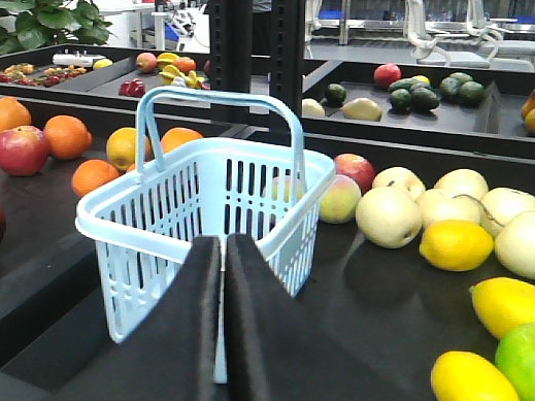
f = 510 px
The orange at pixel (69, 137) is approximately 8.2 centimeters in width.
